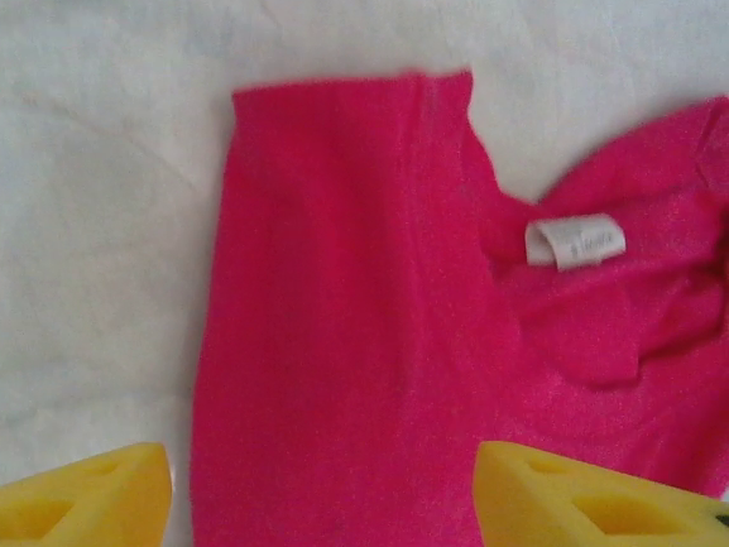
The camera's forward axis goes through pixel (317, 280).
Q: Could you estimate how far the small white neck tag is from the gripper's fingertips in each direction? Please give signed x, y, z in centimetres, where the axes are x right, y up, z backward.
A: (9.7, 5.0, -9.0)
